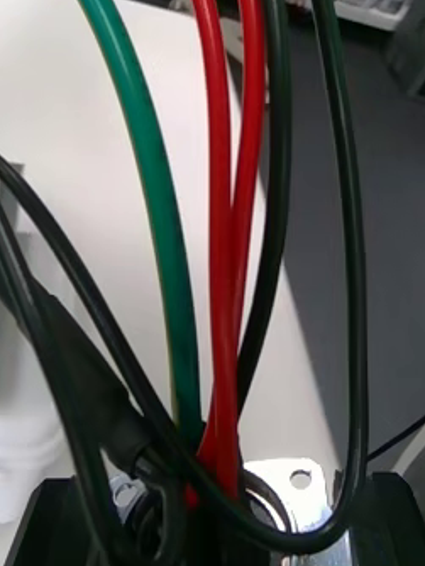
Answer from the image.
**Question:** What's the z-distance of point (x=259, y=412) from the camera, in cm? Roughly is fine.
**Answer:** I'd estimate 53 centimeters.

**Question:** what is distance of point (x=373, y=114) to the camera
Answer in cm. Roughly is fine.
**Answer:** I'd say 250 centimeters.

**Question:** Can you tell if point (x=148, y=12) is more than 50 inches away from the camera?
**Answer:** No.

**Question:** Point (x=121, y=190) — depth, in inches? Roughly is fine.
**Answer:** Maybe 26 inches.

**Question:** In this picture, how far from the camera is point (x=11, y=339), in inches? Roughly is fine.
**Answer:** Maybe 13 inches.

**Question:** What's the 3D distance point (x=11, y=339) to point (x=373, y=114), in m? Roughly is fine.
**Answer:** I get 2.38 meters.

